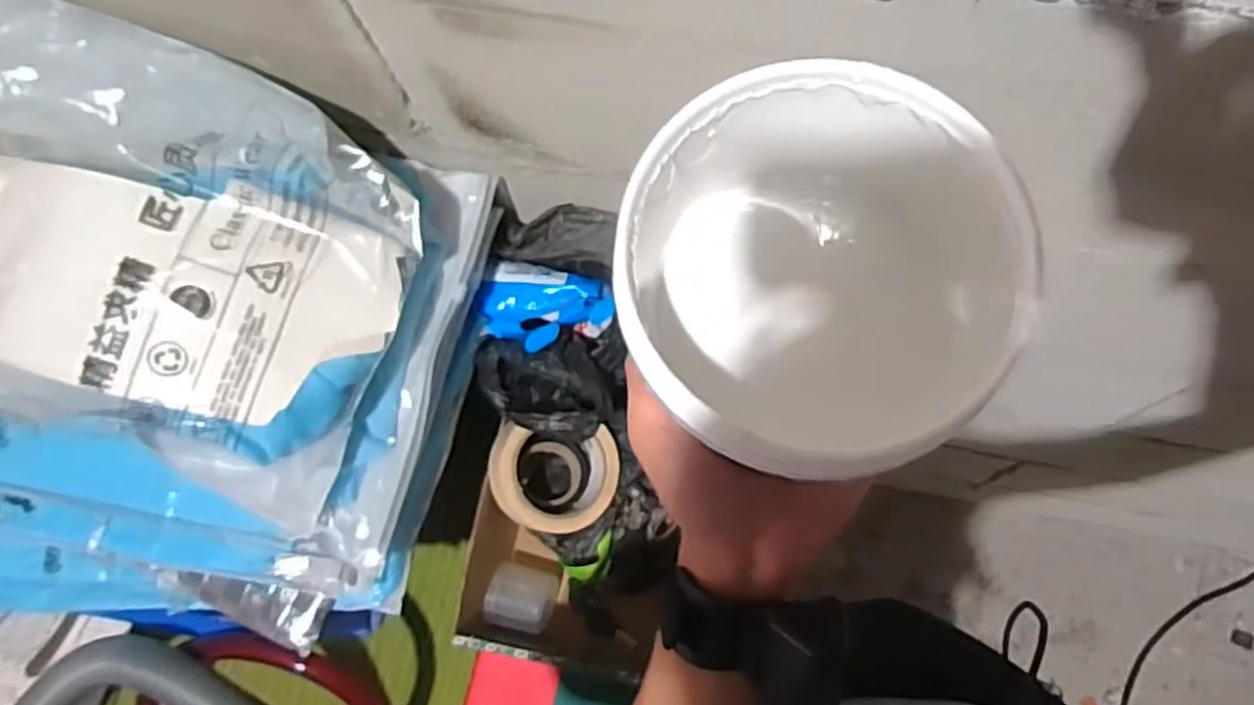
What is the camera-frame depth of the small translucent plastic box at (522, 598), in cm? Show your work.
Opposite edges: (486, 590), (556, 606)
Real span across the line of sight ≈ 6.1 cm
Apparent span = √((556 - 486)² + (606 - 590)²) = 72 px
Focal length ≈ 790 px
Depth = focal length · real span / apparent span = 790 · 6.1 / 72 = 66.9 cm
